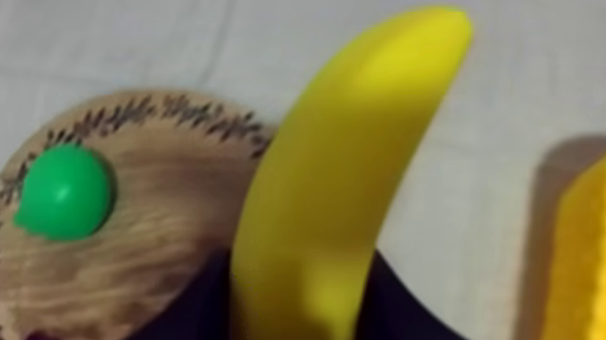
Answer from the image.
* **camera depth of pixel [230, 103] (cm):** 35.9
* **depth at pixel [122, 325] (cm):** 33.7
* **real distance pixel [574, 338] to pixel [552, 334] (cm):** 5.0
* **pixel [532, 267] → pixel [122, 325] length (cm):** 31.0
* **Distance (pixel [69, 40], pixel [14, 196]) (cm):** 13.6
